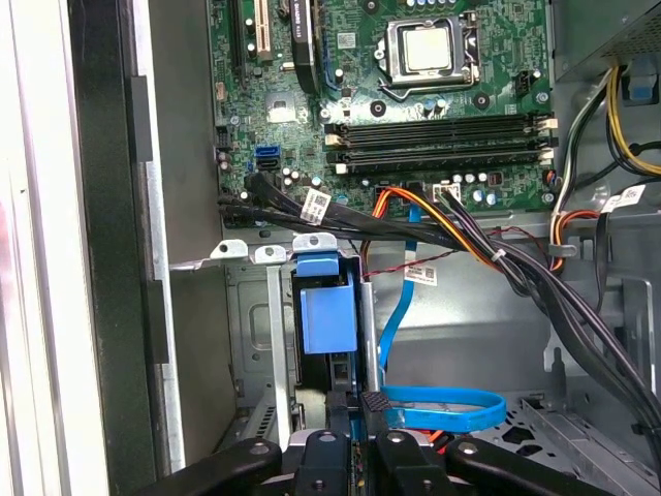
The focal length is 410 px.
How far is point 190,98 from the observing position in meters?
0.242

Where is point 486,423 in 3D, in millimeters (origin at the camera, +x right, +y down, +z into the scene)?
(64, 68, 163)

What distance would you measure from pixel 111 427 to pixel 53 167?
26.7 cm

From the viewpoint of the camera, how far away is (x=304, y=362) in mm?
168

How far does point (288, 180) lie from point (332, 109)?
0.062 meters

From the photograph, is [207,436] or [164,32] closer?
[164,32]

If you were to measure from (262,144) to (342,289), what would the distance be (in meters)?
0.176

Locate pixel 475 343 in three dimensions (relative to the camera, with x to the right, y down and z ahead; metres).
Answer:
(0.115, 0.070, 0.320)

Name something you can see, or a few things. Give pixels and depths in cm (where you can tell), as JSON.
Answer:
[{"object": "cables", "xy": [454, 233]}, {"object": "cage", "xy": [271, 340]}, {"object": "motherboard", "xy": [381, 93], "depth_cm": 29.9}]

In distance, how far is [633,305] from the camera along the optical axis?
0.286 meters

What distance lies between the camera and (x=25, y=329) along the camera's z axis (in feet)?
1.094

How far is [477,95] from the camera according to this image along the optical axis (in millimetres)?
296

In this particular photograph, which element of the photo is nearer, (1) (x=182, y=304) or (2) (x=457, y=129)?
(1) (x=182, y=304)

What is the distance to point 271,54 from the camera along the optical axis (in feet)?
0.955

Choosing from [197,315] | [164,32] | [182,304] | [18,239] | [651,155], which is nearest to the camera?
[164,32]

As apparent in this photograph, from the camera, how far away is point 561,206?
11.23 inches

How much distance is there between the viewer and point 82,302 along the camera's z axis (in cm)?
33.2

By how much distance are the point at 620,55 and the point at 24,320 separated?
483 mm
